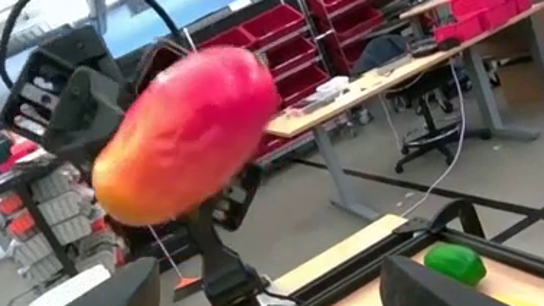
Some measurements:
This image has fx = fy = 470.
<question>The mango at 172,158 — how wide is it in reality? In inches, please. Leave out the unit.</question>
<answer>2.3</answer>
<question>Sanity check: how long is the mango at 172,158 really? In inches, please. Leave out the unit.</question>
<answer>4.2</answer>
<question>How far from the camera would you say the mango at 172,158 is? In inches, please. Leave out the unit.</question>
<answer>8.6</answer>
